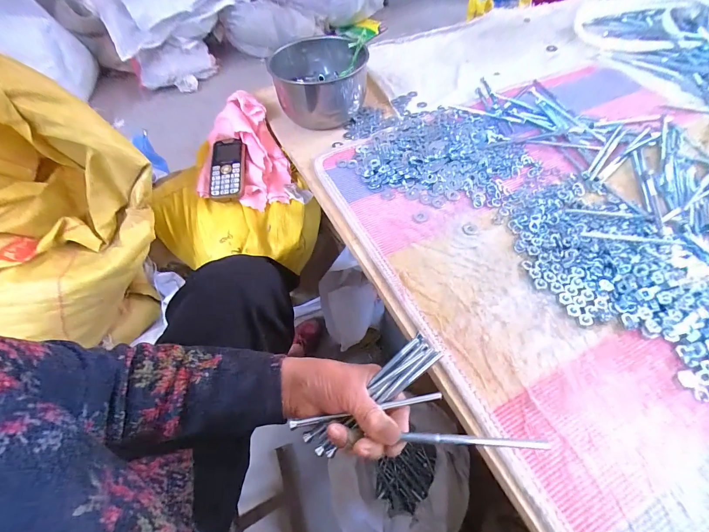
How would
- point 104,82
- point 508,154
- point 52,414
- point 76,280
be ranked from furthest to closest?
point 104,82 > point 508,154 > point 76,280 > point 52,414

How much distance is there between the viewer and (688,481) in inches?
10.37

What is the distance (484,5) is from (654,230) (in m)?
1.26

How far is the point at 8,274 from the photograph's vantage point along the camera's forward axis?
1.358ft

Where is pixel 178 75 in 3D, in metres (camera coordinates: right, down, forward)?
(-0.776, -0.843, 1.409)

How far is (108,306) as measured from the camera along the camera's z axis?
50.0cm

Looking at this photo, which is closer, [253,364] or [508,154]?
[253,364]

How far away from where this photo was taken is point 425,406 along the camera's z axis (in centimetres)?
63.6

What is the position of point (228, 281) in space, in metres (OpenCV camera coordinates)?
(-0.164, 0.020, 0.417)

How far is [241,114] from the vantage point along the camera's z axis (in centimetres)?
54.1

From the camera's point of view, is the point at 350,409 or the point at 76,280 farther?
the point at 76,280

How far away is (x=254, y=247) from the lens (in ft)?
1.74

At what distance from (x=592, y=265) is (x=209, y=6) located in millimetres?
1807

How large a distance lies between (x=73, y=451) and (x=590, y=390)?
1.418 feet

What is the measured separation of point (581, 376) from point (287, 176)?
0.52 m

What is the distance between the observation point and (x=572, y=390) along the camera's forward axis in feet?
1.01

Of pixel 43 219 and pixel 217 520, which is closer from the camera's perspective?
pixel 217 520

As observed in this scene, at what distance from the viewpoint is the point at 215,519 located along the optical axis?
39.7cm

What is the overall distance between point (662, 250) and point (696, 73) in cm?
56.6

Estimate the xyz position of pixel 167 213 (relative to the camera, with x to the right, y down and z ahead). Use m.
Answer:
(-0.328, -0.093, 0.559)

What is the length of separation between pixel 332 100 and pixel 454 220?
0.36m

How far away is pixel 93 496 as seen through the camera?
0.21 meters

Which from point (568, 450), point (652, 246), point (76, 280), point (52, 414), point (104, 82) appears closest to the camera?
point (52, 414)
